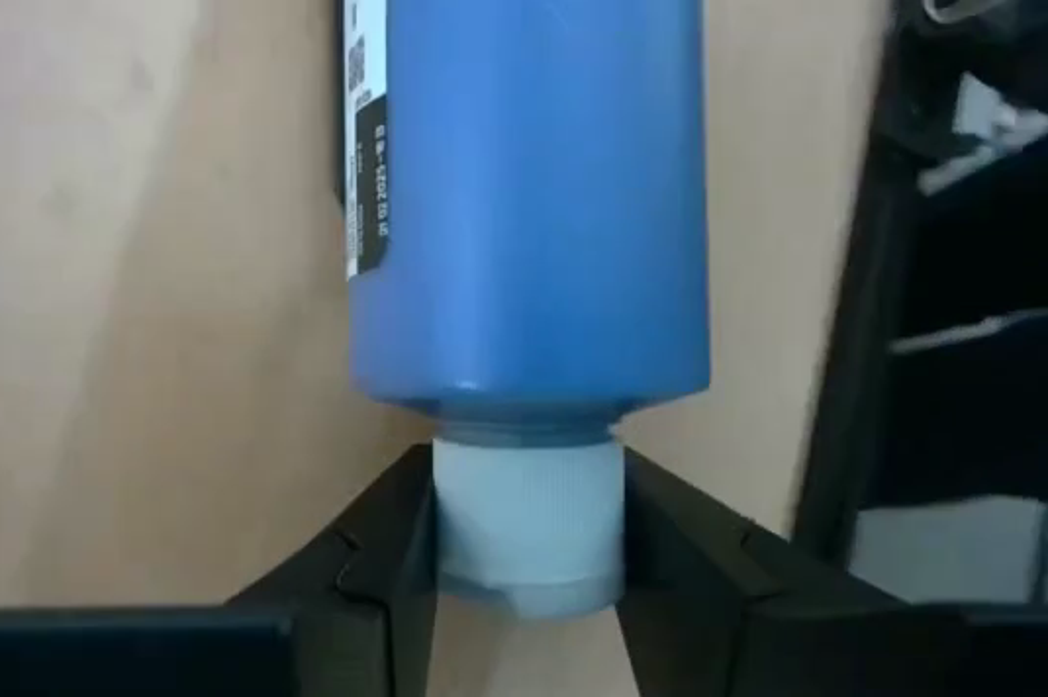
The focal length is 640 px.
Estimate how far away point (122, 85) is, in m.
0.095
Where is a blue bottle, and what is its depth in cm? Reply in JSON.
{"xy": [525, 173], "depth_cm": 7.2}
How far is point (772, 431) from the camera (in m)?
0.137
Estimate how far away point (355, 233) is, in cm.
8.6
